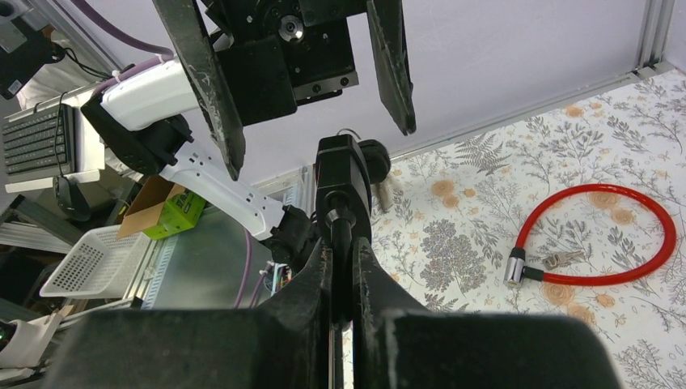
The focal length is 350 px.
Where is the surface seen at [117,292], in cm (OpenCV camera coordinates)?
(-63.4, 26.1, 96.1)

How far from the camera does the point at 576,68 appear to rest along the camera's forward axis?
0.75m

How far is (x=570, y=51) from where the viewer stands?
2.377 ft

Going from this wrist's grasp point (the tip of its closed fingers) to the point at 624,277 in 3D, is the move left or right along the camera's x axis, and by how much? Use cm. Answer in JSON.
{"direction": "right", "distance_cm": 37.5}

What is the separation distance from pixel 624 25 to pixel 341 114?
1.963 feet

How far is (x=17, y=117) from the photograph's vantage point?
0.83 m

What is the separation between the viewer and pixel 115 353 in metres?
0.03

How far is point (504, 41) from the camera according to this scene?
706 mm

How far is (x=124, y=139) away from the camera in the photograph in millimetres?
449

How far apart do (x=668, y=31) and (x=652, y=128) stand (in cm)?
23.1

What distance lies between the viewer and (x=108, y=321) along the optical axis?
3.4cm

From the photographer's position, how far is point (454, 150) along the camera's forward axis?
758 millimetres

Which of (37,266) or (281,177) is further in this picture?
(37,266)

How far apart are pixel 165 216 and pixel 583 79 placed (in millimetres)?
1062

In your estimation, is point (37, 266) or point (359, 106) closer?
point (359, 106)

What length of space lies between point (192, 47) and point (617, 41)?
865 millimetres

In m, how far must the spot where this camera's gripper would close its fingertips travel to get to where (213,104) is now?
0.10

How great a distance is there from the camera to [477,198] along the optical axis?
25.67 inches

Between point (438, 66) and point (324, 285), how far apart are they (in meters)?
0.74

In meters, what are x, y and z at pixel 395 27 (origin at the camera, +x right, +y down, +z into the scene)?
(0.026, -0.089, 0.182)

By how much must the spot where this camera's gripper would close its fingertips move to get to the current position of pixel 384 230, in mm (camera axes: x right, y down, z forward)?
(77, 45, 544)

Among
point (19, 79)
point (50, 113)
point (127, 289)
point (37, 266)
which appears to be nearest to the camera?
point (19, 79)

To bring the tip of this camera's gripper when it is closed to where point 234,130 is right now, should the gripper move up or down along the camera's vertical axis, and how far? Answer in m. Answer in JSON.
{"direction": "up", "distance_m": 0.055}

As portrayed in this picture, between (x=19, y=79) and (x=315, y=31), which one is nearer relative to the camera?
(x=315, y=31)

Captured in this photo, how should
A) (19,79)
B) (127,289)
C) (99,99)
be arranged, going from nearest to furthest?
(99,99)
(19,79)
(127,289)

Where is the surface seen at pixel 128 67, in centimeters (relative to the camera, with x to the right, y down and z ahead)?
(-26.6, -15.9, 42.2)

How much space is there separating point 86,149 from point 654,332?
3.229 ft
